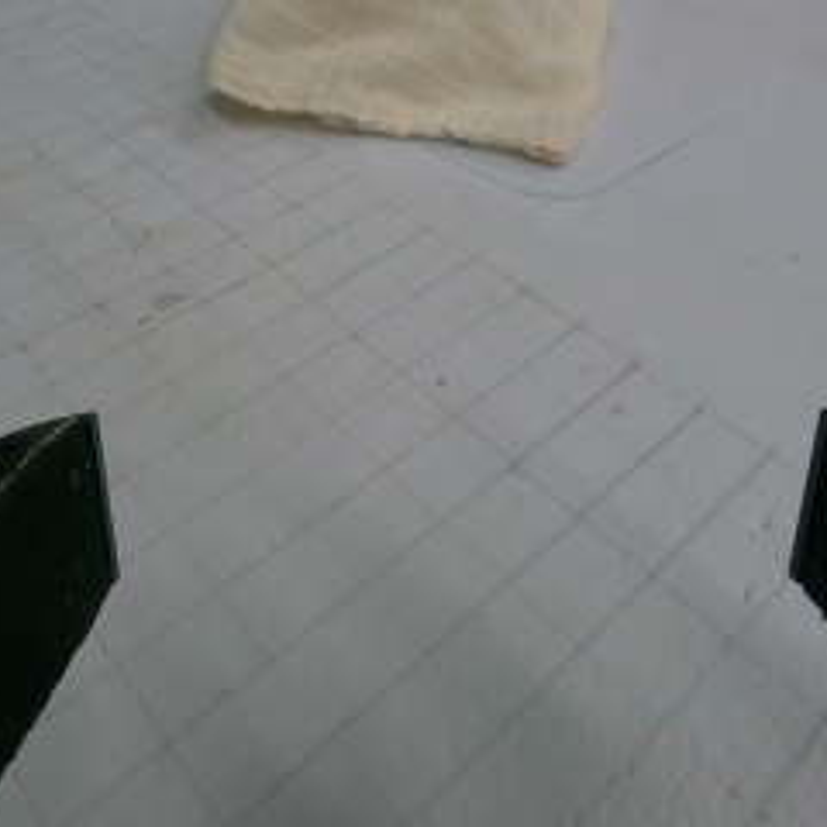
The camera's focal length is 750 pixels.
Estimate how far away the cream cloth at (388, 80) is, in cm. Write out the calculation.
Physical size ≈ 14.6 cm
Edges: (211, 80), (597, 80)
Size in pixels = 597 − 211 = 386 px
Depth = focal length × physical size ÷ size in pixels = 750 × 14.6 ÷ 386 = 28.4 cm
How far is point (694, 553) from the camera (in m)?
0.160
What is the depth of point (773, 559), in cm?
15.8
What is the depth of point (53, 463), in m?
0.080
